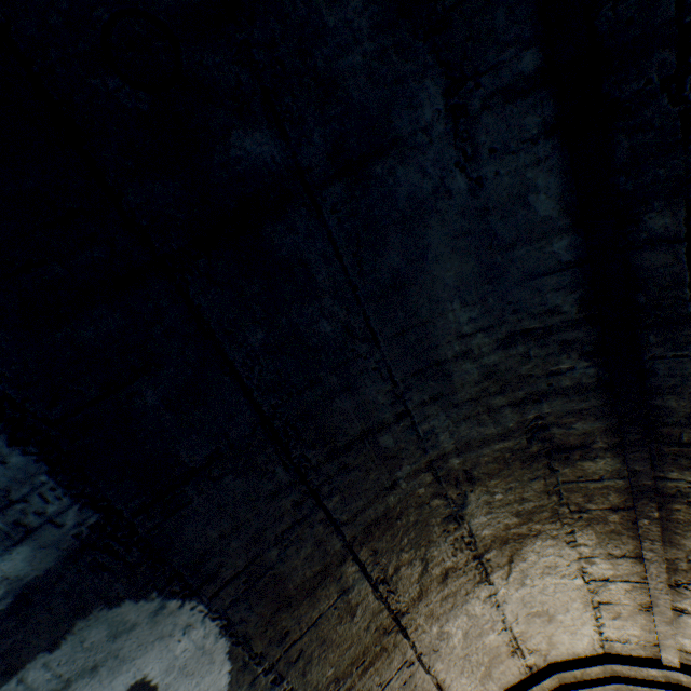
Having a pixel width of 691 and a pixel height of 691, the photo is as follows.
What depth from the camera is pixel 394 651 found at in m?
1.11

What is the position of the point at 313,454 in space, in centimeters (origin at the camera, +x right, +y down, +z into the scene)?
(-8, 27, 86)

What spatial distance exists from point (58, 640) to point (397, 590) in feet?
2.76

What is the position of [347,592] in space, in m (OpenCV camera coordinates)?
(0.00, 0.70, 0.98)

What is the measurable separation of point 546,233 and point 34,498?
110cm

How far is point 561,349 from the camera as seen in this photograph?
834mm

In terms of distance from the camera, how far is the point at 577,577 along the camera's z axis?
3.96 ft

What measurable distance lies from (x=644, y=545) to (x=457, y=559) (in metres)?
0.55

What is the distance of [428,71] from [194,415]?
2.65 ft

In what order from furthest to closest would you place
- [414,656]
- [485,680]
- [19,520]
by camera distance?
[485,680]
[414,656]
[19,520]

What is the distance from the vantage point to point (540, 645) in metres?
1.38

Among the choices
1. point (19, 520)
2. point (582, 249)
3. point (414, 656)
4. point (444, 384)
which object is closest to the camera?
point (19, 520)

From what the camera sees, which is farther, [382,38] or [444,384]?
[444,384]

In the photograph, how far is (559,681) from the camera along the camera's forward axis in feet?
4.66

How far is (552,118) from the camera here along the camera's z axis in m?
0.63

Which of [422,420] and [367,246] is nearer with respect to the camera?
[367,246]

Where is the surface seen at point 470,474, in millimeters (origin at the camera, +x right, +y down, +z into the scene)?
(372, 384, 1029)

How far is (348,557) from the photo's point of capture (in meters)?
0.97

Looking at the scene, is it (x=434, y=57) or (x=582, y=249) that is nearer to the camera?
(x=434, y=57)

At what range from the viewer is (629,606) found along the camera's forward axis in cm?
121

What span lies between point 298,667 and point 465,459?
725mm

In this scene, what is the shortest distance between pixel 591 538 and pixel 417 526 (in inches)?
22.7

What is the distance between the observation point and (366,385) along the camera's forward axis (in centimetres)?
87
